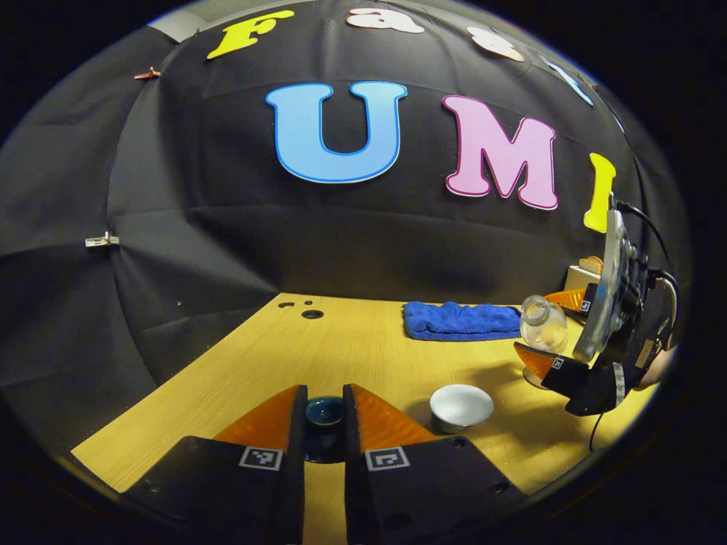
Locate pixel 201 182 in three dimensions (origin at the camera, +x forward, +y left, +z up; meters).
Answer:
(0.536, 0.440, 0.294)

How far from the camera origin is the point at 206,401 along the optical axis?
0.24m

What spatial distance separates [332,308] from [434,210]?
1.302 ft

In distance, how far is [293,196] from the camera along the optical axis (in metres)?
0.56

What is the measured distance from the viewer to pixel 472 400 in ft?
0.80

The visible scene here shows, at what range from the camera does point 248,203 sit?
0.57m

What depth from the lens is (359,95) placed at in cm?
43.9

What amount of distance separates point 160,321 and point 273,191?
21.37 inches

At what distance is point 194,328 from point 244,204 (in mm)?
465

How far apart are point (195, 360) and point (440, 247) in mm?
612

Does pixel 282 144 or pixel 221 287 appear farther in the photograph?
pixel 221 287

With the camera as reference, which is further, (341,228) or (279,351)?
(341,228)

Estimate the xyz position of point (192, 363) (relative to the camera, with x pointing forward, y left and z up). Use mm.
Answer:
(320, 287, -181)

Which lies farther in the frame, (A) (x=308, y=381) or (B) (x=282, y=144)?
(B) (x=282, y=144)

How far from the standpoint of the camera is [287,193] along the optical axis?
559mm

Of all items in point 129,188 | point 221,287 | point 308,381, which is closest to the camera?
point 308,381

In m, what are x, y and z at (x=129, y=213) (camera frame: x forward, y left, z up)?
(0.422, 0.627, 0.195)

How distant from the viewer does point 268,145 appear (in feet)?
1.62

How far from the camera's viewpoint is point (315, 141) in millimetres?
488

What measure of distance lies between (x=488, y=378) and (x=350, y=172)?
1.815 feet

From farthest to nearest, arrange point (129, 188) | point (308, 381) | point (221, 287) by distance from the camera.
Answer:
point (221, 287) > point (129, 188) > point (308, 381)

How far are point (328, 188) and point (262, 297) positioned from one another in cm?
43.5

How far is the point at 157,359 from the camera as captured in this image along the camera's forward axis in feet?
1.63
